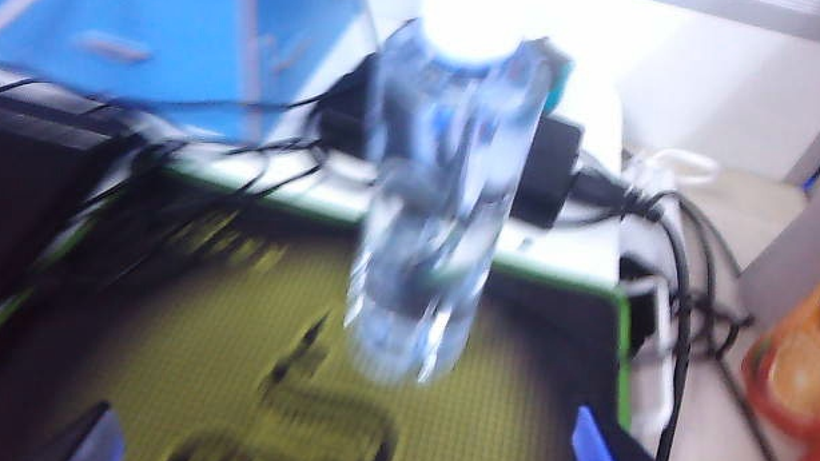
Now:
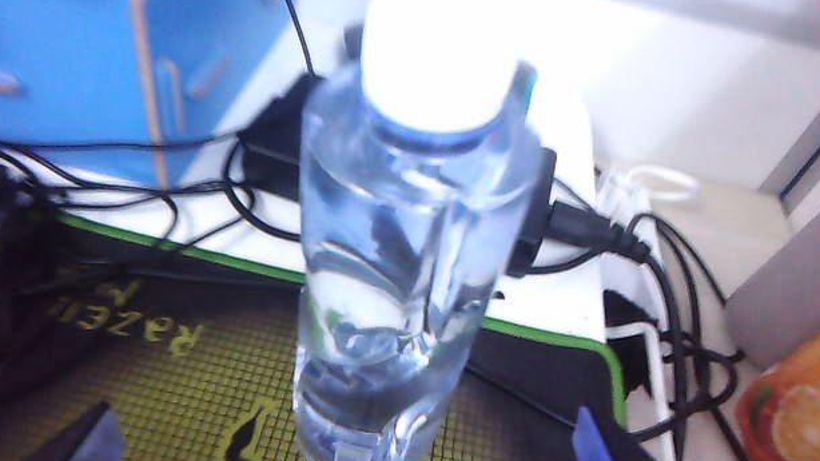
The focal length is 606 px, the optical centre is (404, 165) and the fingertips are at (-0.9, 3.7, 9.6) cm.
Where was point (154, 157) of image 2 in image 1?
[248, 118]
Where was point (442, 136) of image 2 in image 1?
[477, 62]
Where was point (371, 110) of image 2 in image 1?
[429, 44]
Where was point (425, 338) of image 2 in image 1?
[455, 230]
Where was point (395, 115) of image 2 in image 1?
[445, 46]
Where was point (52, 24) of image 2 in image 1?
[178, 3]
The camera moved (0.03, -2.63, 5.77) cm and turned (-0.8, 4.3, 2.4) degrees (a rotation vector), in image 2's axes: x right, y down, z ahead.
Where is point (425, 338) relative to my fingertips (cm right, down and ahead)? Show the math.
In image 1: (455, 230)
Lens distortion: small
With the camera's turn undone = (455, 230) rotated by (0.8, -4.3, -2.4) degrees = (412, 220)
Disparity in y = 220 − 338 = -118 px
Pixels from centre = 220 − 165 = 55 px
Depth = (focal length × move down − pixels from centre × move ahead) ÷ disparity = (606 × (-2.63) − 55 × 5.77) ÷ (-118) = (-1593.78 − 317.35) ÷ (-118) = -1911.13 ÷ (-118) = 16.2 cm
Right of the camera = (x − centre x) × depth ÷ focal length = (425 − 404) × 16.2 ÷ 606 = 0.6 cm
Down from the camera = (y − centre y) × depth ÷ focal length = (338 − 165) × 16.2 ÷ 606 = 4.6 cm
From the fingertips = (right, down, depth) − fingertips = (0.6, 4.6, 16.2) − (-0.9, 3.7, 9.6) = (1.5, 0.9, 6.6) cm
If I closed now, would that point be between the fingertips? no
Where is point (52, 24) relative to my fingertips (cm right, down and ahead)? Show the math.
In image 1: (178, 3)
Lens distortion: small
With the camera's turn undone = (178, 3) rotated by (0.8, -4.3, -2.4) degrees = (117, -1)
Disparity in x = 117 − 52 = 65 px
Pixels from centre = 117 − 404 = -287 px
Depth = (focal length × move right − pixels from centre × move ahead) ÷ disparity = (606 × 0.03 − (-287) × 5.77) ÷ 65 = (18.18 − (-1655.99)) ÷ 65 = 1674.17 ÷ 65 = 25.8 cm
Right of the camera = (x − centre x) × depth ÷ focal length = (52 − 404) × 25.8 ÷ 606 = -15.0 cm
Down from the camera = (y − centre y) × depth ÷ focal length = (24 − 165) × 25.8 ÷ 606 = -6.0 cm
From the fingertips = (right, down, depth) − fingertips = (-15.0, -6.0, 25.8) − (-0.9, 3.7, 9.6) = (-14.1, -9.7, 16.2) cm
If I closed now, would that point be between the fingertips? no
